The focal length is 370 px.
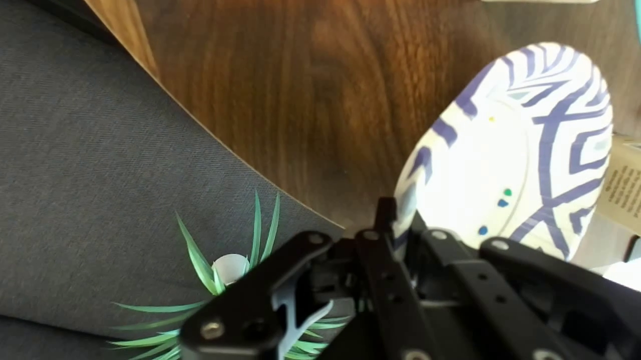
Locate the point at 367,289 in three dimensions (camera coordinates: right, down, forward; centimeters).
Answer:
(1.2, 2.9, 9.8)

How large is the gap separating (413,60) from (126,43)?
0.420 ft

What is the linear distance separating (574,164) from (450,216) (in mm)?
66

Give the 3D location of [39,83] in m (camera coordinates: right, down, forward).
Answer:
(-0.541, -0.187, 0.703)

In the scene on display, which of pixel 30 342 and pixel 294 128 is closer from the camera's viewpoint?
pixel 294 128

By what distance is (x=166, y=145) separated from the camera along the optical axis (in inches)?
31.71

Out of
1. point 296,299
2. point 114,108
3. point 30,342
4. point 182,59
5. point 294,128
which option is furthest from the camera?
point 30,342

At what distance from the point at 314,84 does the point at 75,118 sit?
2.484 ft

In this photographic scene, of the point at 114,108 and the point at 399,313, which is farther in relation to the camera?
the point at 114,108

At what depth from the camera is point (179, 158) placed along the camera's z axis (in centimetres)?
82.4

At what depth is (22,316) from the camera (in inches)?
35.01

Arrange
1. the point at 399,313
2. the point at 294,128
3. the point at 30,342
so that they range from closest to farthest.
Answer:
1. the point at 399,313
2. the point at 294,128
3. the point at 30,342

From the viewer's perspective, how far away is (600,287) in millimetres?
99

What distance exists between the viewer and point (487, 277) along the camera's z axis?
97mm

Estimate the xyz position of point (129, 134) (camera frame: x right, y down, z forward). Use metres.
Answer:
(-0.410, -0.100, 0.780)

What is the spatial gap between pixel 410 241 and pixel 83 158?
0.835 meters

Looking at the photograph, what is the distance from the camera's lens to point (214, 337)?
3.21 inches

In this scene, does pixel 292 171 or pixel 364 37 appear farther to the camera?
pixel 292 171

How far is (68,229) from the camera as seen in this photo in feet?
2.715

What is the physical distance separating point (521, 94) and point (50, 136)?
0.858 meters

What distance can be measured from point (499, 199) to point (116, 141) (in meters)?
0.792

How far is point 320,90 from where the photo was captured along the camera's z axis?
176 mm

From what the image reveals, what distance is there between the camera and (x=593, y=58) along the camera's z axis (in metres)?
0.211
